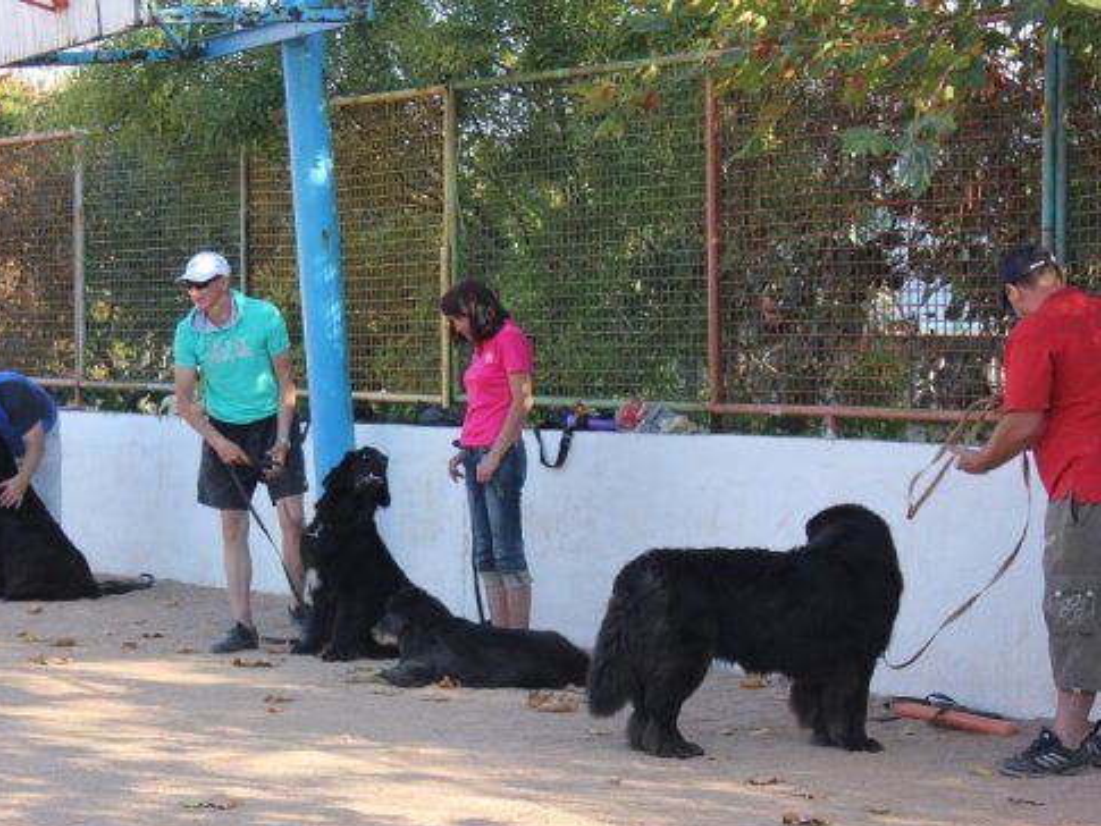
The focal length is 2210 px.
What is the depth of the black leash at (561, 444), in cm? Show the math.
Edge pixels: (557, 429), (557, 469)
True size: about 20.5 cm
Size in pixels = 469 - 429 = 40 px
Depth = focal length * true size / size in pixels = 2210 * 20.5 / 40 = 1132.6 cm
